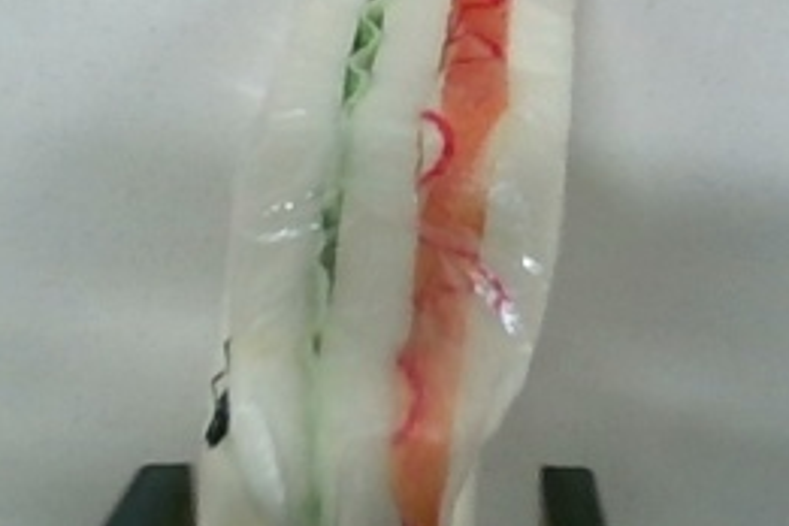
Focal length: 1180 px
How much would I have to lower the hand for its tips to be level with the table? 8.1 cm
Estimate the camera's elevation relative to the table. 23.7 cm
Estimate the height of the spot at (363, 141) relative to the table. 6.5 cm
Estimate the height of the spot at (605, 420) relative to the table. 0.0 cm
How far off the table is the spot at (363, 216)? 7.1 cm
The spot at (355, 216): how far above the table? 7.1 cm
